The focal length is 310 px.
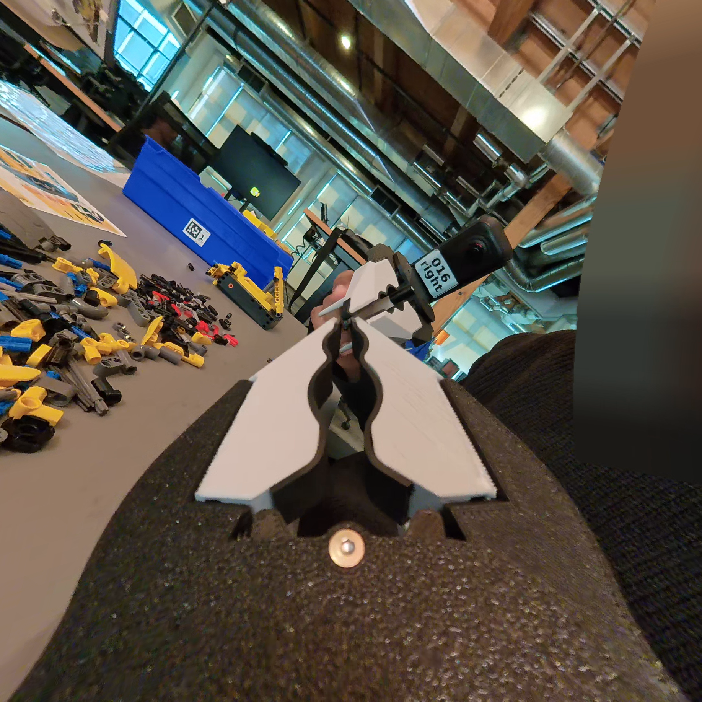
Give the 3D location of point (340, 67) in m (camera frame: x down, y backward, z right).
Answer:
(-3.874, -4.215, -0.137)

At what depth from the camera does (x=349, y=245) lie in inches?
71.96

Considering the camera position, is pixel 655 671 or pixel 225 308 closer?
pixel 655 671

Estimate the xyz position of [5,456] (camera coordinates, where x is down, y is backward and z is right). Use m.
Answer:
(0.039, -0.114, -0.129)

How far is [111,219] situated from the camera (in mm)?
391

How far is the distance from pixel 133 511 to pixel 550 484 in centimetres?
8.6

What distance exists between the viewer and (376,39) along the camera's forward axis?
3.326 meters

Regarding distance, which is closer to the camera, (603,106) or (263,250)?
(263,250)

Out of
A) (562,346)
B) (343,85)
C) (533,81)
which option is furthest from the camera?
(343,85)

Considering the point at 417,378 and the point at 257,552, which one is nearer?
the point at 257,552

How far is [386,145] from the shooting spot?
14.596 ft

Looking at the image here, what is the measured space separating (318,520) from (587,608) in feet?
0.674

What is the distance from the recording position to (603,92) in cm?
249.4

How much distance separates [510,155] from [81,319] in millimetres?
3549

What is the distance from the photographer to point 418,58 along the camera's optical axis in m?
2.478

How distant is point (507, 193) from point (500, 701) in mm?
3764

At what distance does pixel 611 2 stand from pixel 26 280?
352.5 cm

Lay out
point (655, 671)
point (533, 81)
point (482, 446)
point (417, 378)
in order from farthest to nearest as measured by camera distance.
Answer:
point (533, 81) > point (417, 378) > point (482, 446) > point (655, 671)

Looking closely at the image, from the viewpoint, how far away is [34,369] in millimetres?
140

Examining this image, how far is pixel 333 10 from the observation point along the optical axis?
11.504ft

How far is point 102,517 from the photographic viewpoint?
0.122 m

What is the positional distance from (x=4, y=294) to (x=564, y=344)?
16.84 inches

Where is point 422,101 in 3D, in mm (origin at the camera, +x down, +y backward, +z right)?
(-2980, -3700, 864)
